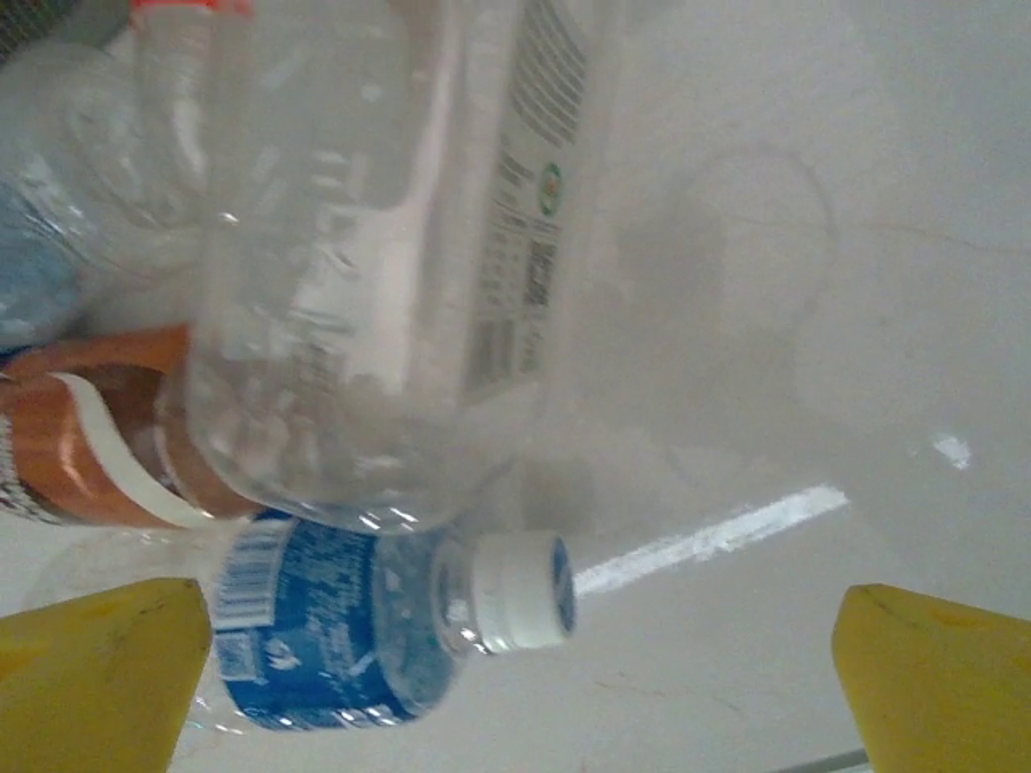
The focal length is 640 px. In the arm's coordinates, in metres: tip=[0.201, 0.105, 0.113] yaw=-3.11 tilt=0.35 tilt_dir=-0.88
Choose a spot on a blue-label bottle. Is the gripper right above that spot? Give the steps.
Blue-label bottle: at (347, 620)
Spot straight below the gripper: (594, 437)
Error right in the image ≈ -0.053 m
Error up in the image ≈ -0.034 m
Image right, in the arm's axes = (cos(yaw), sin(yaw)) = (cos(-3.11), sin(-3.11)) = (-1.000, -0.032)
Image up, in the arm's axes = (-sin(yaw), cos(yaw)) = (0.032, -1.000)
Move = error right * image right + error up * image up = -0.053 * (-1.000, -0.032) + (-0.034) * (0.032, -1.000) = (0.052, 0.036) m
Target = tip + move = (0.201, 0.105) + (0.052, 0.036) = (0.253, 0.141) m
Length of the move = sqrt(0.052^2 + 0.036^2) = 0.063 m
Lined up (within 0.02 m)? 0.063 >= 0.02, so no
